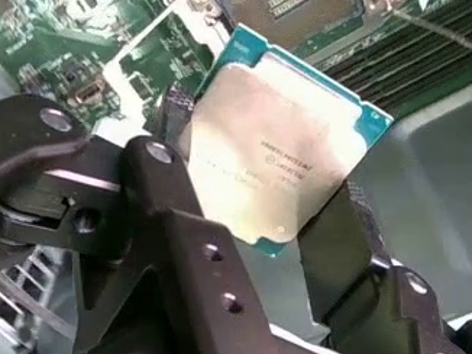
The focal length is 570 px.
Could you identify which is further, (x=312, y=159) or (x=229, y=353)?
(x=312, y=159)

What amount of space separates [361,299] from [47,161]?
0.072 metres

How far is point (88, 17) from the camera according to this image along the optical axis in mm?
287

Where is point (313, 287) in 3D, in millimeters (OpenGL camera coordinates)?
(19, -28, -143)

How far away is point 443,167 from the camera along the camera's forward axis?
0.920ft

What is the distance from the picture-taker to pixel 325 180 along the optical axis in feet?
0.492

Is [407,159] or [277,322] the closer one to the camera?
[277,322]

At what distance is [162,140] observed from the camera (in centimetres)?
12.7

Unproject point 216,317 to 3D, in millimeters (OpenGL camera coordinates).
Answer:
(-3, -18, -74)

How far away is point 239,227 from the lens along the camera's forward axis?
15.6 cm

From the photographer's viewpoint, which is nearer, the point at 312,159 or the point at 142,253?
the point at 142,253

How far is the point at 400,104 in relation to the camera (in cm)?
31.1

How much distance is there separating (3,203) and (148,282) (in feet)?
0.102

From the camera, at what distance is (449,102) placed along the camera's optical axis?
1.026 feet

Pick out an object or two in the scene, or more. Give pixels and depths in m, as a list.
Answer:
- cpu (287,150): 0.145 m

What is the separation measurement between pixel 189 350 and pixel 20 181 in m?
0.044

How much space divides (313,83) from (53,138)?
0.068 meters

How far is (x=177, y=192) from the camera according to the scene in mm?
102
